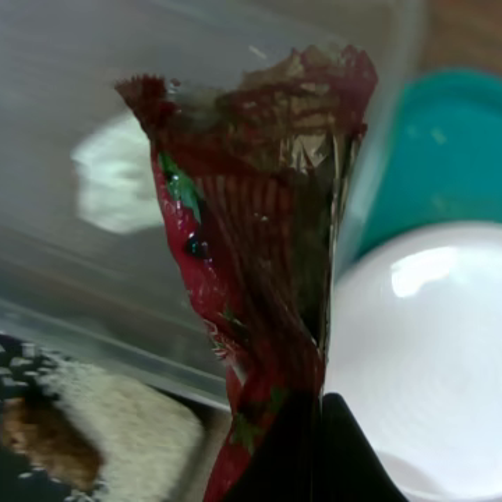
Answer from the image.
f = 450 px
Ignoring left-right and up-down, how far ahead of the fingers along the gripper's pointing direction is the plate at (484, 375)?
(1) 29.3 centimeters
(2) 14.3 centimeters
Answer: (2)
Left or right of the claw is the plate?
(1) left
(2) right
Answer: (2)
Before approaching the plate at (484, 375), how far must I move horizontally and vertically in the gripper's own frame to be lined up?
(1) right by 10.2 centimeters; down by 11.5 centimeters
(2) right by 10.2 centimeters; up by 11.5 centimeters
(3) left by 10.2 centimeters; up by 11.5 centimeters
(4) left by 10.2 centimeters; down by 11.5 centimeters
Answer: (1)
